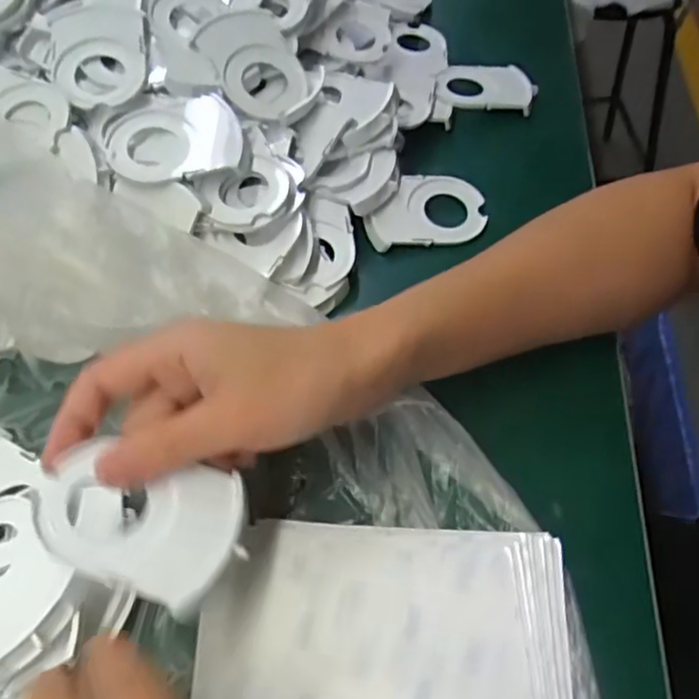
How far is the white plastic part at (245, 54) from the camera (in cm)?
40.2
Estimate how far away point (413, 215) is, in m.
0.408
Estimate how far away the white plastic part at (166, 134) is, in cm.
37.8
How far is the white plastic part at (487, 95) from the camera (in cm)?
50.1
